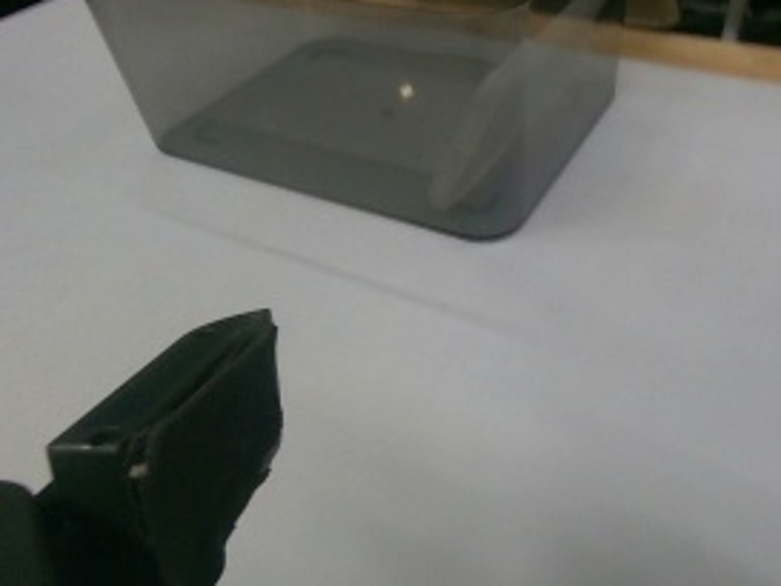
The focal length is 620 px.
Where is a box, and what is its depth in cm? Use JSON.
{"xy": [396, 90], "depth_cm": 23.8}
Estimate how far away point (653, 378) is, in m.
0.219
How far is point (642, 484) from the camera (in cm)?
19.1
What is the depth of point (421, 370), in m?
0.227
